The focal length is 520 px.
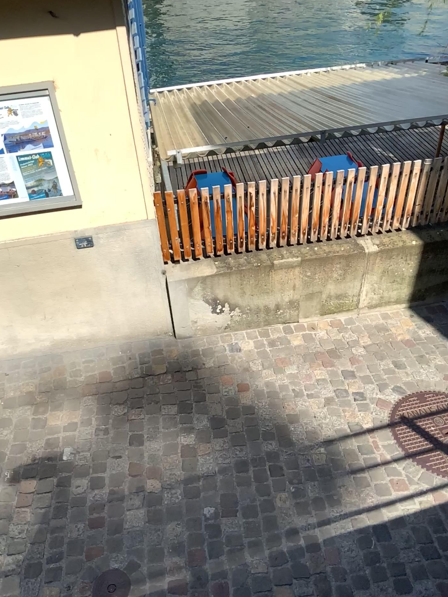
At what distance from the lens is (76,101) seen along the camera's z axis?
2.91 meters

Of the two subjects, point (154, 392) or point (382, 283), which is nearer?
point (154, 392)

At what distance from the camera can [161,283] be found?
3.72 metres

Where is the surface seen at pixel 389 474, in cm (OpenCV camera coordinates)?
(100, 106, 310)

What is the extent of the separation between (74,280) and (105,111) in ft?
3.87

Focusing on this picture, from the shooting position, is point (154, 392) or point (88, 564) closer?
point (88, 564)

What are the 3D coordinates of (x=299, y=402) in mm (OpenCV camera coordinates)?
(527, 724, 3593)

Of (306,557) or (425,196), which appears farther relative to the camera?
(425,196)

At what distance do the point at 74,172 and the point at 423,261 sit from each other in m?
2.74

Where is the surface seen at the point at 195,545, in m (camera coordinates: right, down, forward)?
(-0.15, 1.32, 2.75)

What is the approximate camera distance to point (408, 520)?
286 centimetres

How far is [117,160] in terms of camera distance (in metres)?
3.17

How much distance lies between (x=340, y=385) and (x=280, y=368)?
46 centimetres

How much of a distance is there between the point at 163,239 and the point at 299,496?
1848 millimetres

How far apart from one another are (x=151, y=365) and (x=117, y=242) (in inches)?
38.4

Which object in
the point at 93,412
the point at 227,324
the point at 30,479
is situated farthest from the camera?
the point at 227,324

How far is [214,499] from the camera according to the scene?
117 inches

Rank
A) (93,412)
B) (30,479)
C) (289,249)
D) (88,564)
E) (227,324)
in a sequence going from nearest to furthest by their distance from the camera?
(88,564) → (30,479) → (93,412) → (289,249) → (227,324)

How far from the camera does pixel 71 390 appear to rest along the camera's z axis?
144 inches

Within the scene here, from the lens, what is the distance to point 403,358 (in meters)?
3.95

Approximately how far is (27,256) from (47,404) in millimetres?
1019

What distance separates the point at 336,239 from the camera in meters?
3.89

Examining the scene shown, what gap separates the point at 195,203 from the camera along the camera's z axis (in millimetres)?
3457
